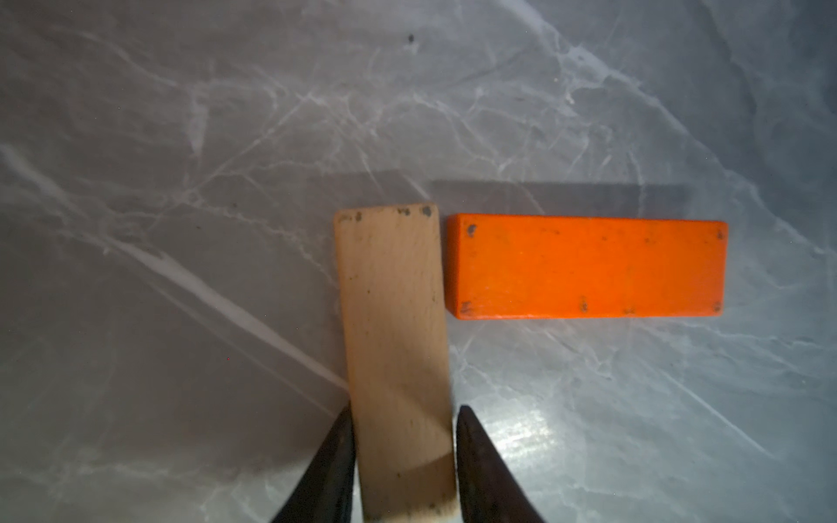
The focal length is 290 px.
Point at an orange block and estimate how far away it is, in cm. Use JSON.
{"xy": [584, 267], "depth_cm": 8.8}
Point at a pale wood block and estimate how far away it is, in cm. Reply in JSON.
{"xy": [393, 339], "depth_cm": 8.2}
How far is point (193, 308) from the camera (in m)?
0.089
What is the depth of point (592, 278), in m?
0.089
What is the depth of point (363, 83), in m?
0.091
